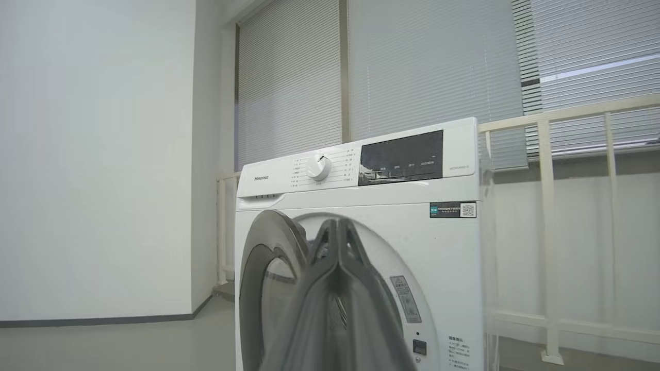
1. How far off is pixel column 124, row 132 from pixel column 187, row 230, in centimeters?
~67.1 centimeters
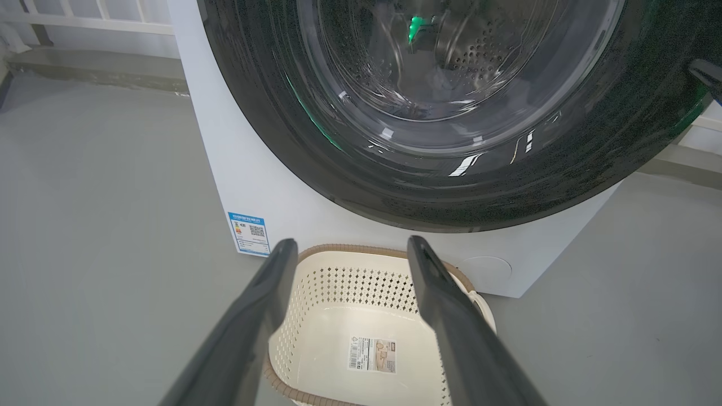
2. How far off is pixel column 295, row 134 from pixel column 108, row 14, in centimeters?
~115.8 centimeters
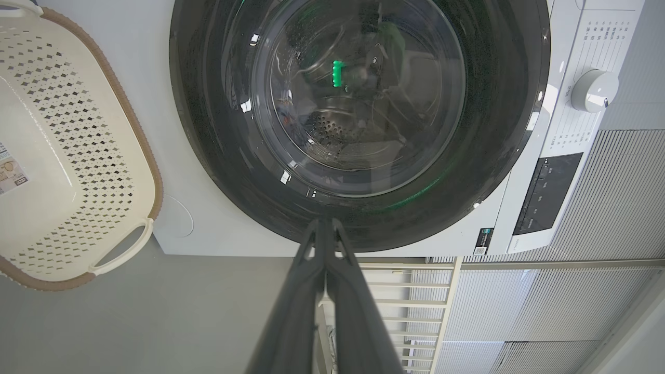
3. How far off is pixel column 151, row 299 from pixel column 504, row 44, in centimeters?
~72.0 centimeters
